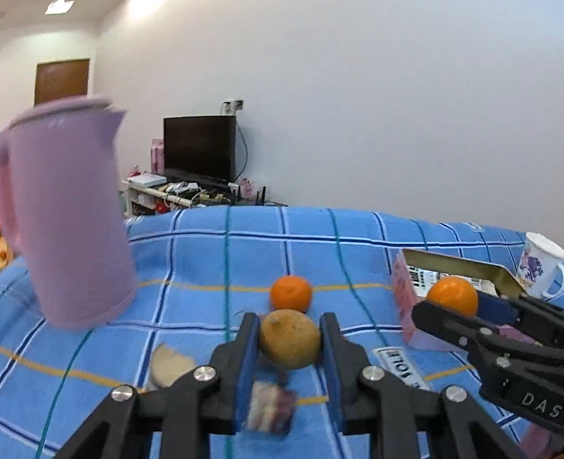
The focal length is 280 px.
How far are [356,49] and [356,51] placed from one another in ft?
0.036

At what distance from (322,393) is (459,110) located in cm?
138.3

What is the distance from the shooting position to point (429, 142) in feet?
3.871

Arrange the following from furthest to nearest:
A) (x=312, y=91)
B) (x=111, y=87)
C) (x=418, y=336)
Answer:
(x=111, y=87), (x=312, y=91), (x=418, y=336)

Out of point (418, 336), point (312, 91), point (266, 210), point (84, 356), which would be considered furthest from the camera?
point (312, 91)

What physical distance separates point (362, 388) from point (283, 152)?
166.6 centimetres

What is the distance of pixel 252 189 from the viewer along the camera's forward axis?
66.59 inches

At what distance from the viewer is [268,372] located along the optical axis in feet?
0.703

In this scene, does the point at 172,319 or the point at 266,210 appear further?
the point at 266,210

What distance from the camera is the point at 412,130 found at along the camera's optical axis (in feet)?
3.972

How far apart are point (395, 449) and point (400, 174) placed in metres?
1.434

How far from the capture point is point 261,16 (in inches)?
56.74

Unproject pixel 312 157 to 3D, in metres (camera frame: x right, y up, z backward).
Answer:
(0.176, 0.416, -1.559)

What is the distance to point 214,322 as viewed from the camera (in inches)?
10.38

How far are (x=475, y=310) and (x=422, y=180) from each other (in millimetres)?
1295

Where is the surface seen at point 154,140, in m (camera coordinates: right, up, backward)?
(-1.129, 0.804, -2.185)

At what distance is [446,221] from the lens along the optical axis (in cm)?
123.2

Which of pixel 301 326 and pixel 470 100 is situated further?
pixel 470 100

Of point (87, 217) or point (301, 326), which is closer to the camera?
point (301, 326)

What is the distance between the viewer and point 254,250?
0.365 metres

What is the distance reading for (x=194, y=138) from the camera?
1.839m

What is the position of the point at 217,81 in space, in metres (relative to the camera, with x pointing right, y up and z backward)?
(-0.474, 1.089, -1.774)

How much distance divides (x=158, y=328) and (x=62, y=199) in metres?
0.159
